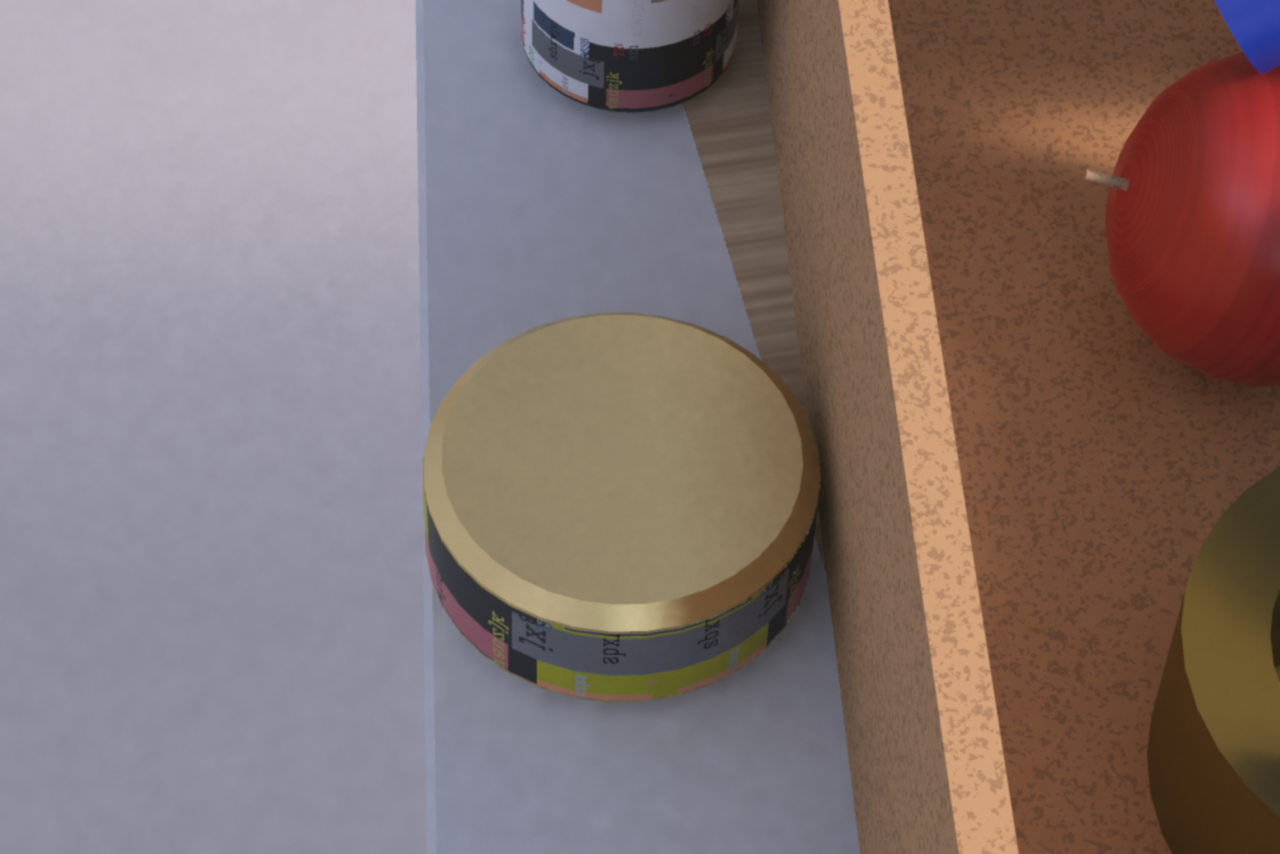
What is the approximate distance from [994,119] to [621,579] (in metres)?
0.19

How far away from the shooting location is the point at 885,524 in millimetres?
652

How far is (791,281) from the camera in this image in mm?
803

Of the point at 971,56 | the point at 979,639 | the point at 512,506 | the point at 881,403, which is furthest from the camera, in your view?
the point at 971,56

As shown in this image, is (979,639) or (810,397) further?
(810,397)

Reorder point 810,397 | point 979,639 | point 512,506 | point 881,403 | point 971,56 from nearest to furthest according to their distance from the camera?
1. point 979,639
2. point 881,403
3. point 512,506
4. point 810,397
5. point 971,56

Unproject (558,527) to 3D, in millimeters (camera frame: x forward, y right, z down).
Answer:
(717, -17, 21)

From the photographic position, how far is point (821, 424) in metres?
0.75

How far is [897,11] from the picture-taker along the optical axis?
0.85m

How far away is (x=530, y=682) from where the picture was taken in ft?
2.40

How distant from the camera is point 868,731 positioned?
69.0 cm

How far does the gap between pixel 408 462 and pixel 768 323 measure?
2.438 feet

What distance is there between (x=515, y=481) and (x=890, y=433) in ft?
0.37

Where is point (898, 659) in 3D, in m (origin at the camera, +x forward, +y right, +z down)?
(0.640, 0.048, 0.043)

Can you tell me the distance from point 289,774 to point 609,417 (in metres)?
0.72

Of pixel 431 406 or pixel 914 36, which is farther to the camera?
pixel 914 36

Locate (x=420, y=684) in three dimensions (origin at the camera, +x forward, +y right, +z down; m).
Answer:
(1.456, -0.093, 0.109)

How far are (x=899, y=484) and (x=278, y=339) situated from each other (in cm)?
96.2

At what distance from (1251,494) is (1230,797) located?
0.225 feet

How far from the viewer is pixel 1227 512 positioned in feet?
2.31

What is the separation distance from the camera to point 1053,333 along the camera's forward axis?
79.3 cm

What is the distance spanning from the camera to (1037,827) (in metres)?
0.71
